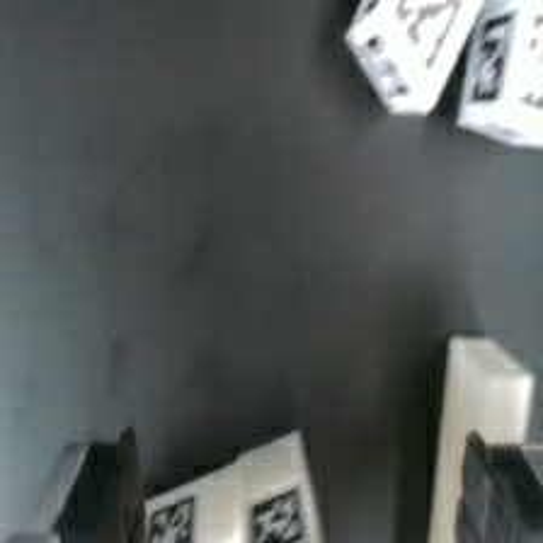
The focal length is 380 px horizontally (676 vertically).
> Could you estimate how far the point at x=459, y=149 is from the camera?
18.2 cm
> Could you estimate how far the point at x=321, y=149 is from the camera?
17.4 cm
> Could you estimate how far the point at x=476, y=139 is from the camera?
18.3 cm
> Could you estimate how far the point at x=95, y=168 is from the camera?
16.3 cm
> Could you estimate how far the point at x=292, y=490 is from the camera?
16.4 cm
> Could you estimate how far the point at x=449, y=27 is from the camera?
14.3 cm
